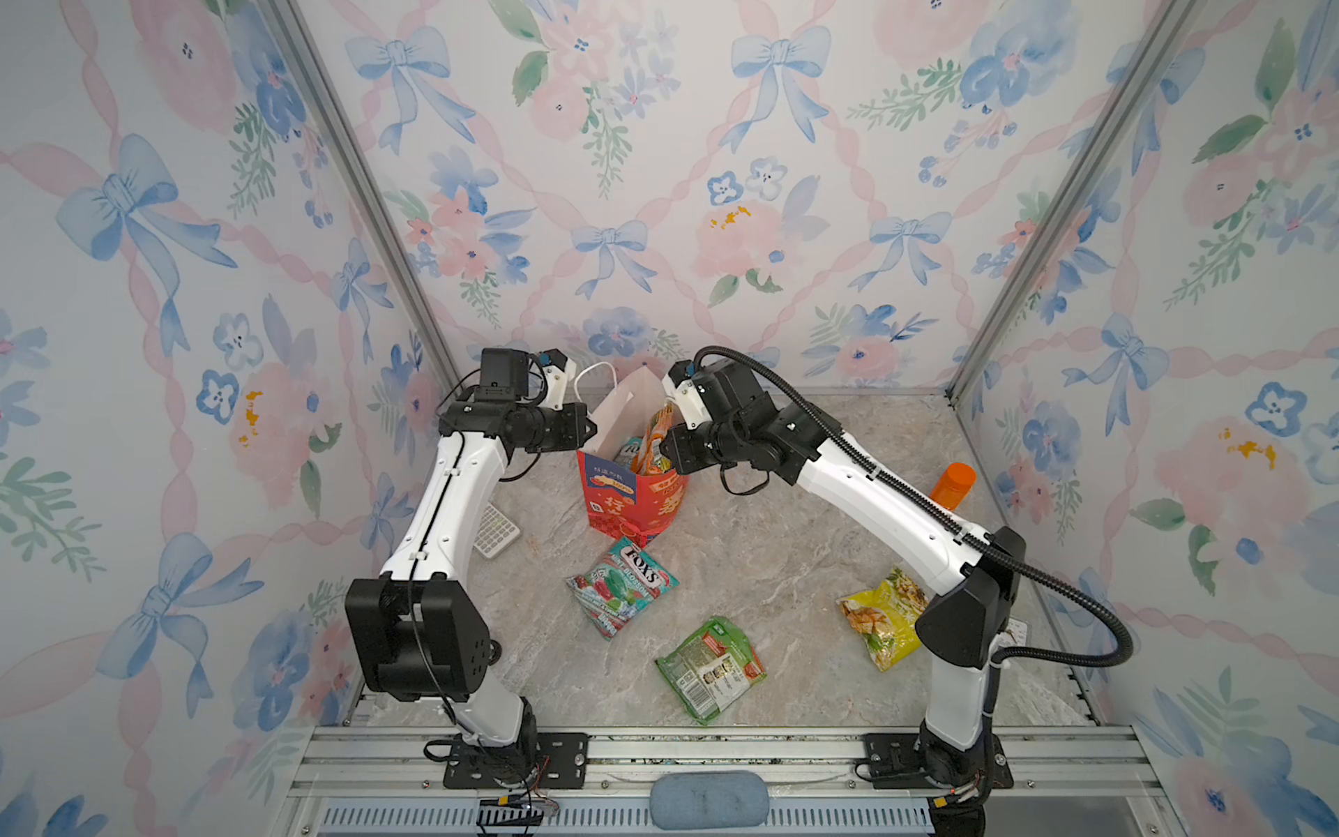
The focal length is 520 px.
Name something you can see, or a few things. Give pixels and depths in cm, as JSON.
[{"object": "white scientific calculator", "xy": [496, 530], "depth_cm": 98.2}]
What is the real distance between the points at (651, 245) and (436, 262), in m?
0.419
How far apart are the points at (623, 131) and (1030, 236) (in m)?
0.765
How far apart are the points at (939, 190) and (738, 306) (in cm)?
40.9
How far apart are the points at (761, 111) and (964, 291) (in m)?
0.555
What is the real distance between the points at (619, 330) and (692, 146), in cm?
40.4
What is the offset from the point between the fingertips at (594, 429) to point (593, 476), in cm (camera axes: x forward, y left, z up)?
-1.2, 0.0, -7.5
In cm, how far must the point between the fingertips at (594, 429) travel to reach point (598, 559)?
26.4
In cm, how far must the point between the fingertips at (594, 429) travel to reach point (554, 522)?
26.7
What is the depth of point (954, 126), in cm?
83.9
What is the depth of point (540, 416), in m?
0.708
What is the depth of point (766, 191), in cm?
91.9
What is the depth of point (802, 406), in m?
0.539
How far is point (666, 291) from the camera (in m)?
1.066
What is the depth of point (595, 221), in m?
0.959
